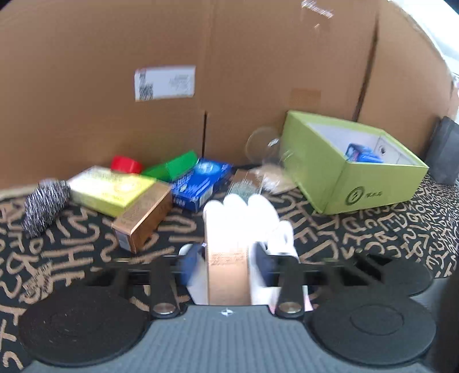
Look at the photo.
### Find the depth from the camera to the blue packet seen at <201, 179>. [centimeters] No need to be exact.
~27 cm.

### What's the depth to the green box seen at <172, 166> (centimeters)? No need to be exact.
~25 cm.

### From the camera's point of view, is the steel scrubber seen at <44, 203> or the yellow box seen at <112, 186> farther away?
The yellow box.

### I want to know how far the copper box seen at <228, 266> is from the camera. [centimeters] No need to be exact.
~12 cm.

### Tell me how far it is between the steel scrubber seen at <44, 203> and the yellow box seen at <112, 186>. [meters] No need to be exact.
~0.09 m.

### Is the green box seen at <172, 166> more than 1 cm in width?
Yes.

